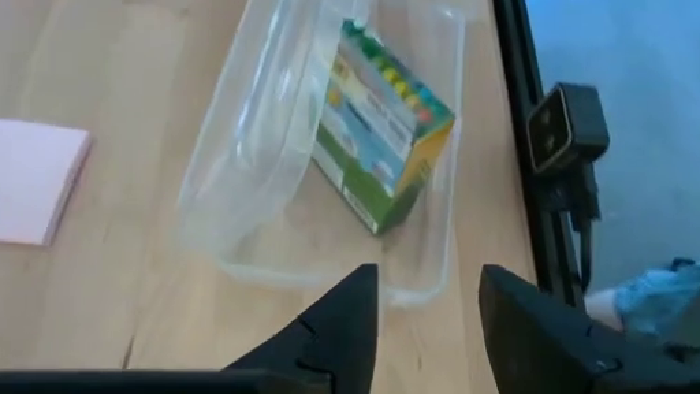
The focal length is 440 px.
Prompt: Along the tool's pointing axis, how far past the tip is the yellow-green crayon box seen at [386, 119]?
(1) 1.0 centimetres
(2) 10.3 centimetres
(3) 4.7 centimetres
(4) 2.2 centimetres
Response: 2

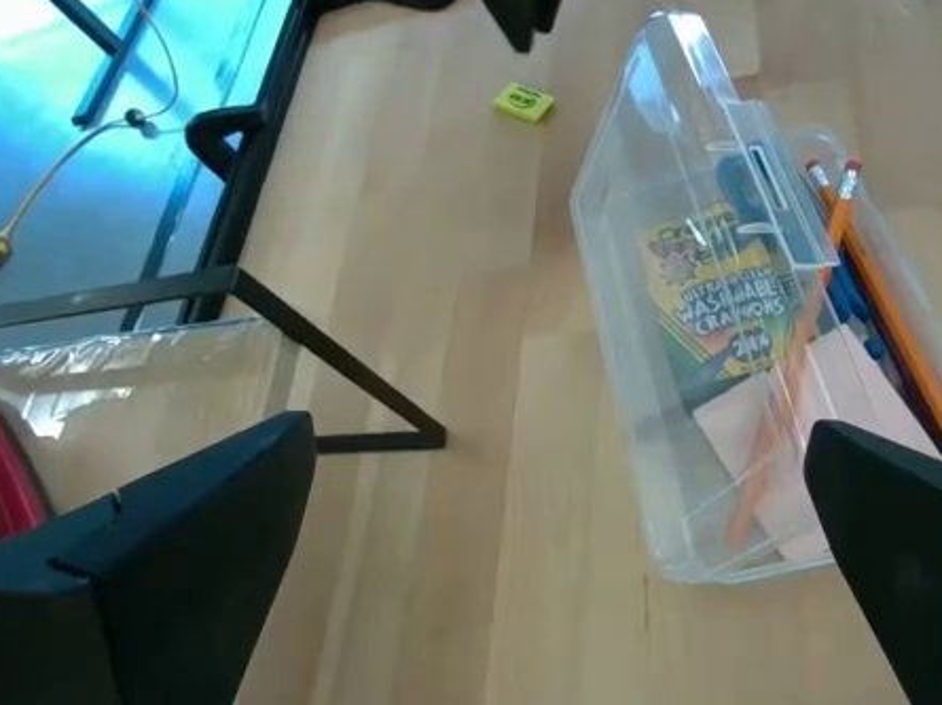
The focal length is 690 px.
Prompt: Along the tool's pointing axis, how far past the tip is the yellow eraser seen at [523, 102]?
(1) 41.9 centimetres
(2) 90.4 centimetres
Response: 1

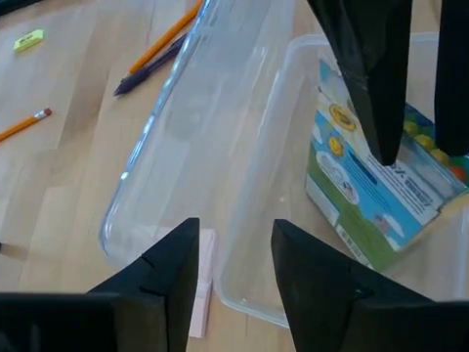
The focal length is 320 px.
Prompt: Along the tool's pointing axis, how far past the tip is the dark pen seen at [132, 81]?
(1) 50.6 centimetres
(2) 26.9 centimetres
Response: 2

